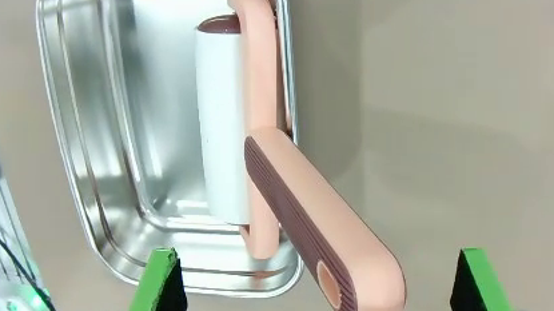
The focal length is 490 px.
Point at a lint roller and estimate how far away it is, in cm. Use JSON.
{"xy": [218, 35], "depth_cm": 20.8}
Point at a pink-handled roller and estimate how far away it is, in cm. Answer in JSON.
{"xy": [358, 272], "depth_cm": 12.5}
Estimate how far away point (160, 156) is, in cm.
29.1
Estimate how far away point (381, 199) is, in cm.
28.5
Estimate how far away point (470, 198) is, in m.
0.279
